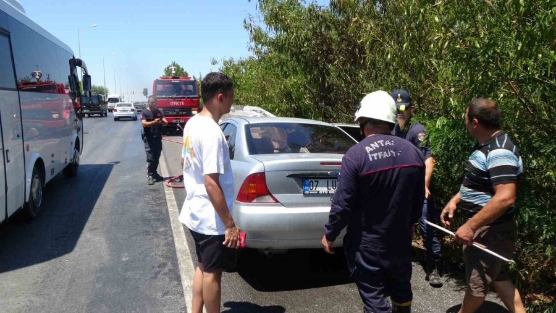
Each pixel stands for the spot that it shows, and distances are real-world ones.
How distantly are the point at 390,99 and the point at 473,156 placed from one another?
0.84 m

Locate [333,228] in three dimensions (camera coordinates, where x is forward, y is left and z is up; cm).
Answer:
(264, -33, -43)

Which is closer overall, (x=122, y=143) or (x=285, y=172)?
(x=285, y=172)

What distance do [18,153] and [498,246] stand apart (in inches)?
224

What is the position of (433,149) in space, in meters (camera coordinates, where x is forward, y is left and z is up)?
(4.31, -1.51, 0.07)

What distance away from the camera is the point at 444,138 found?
4.20m

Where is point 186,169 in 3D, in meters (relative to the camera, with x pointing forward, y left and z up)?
(3.01, 0.62, -0.09)

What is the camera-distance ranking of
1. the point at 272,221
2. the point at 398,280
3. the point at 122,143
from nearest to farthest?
the point at 398,280
the point at 272,221
the point at 122,143

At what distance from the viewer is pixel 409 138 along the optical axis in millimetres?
4383

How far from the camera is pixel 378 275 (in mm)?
2621

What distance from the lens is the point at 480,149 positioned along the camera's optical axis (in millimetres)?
2982

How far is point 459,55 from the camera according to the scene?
377cm

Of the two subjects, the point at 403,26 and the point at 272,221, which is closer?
the point at 272,221

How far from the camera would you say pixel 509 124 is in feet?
12.1

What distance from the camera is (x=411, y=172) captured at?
2.55 meters

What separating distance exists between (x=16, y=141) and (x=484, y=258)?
5606mm

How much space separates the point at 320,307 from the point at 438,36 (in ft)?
9.76

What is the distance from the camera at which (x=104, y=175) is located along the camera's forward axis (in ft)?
34.4

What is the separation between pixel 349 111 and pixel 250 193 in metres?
5.61

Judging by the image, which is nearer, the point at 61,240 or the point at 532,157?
the point at 532,157

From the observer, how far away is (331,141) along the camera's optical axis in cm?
500

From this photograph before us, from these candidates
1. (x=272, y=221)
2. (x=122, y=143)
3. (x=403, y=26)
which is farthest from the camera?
(x=122, y=143)

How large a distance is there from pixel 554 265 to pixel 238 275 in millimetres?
2876
